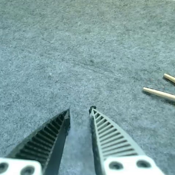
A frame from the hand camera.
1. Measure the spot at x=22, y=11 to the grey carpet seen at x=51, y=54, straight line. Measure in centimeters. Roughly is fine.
It's about 15 cm.
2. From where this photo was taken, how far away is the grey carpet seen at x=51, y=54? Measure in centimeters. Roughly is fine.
26 cm or so.
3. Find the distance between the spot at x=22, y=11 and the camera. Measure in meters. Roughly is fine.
Somewhere near 0.33 m.
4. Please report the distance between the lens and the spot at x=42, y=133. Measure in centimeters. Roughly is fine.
11 cm from the camera.
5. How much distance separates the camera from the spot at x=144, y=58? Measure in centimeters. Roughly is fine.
Roughly 22 cm from the viewpoint.
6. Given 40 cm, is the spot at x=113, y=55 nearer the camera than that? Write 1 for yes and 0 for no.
1
